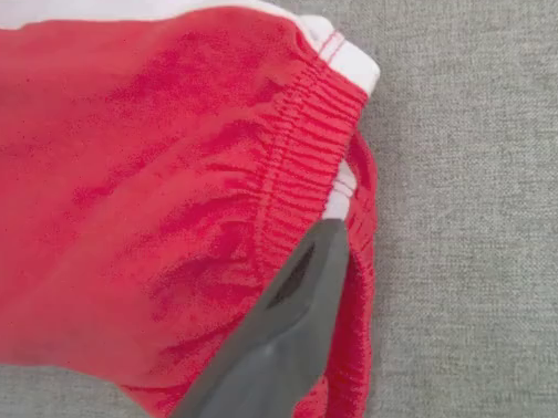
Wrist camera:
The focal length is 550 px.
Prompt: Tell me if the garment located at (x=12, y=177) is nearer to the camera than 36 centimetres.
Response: Yes

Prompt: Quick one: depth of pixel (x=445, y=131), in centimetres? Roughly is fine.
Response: 15

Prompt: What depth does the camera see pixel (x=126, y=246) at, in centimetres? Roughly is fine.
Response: 16

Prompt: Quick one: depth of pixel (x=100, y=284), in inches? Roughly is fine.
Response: 6

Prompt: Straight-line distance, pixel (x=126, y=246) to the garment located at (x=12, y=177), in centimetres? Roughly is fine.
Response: 7

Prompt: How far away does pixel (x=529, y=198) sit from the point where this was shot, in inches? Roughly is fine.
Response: 5

